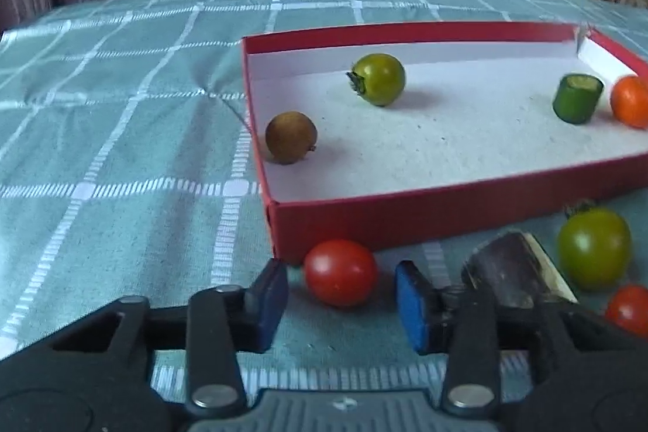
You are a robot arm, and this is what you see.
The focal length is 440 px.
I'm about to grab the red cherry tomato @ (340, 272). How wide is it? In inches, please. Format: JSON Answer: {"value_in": 1.1}
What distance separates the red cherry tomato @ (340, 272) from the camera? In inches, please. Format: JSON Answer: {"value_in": 5.9}
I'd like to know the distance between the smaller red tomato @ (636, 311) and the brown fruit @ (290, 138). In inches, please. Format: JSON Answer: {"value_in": 7.0}
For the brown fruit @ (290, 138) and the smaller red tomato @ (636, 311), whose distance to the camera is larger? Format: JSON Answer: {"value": "brown fruit"}
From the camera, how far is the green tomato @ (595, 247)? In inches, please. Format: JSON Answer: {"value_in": 6.0}
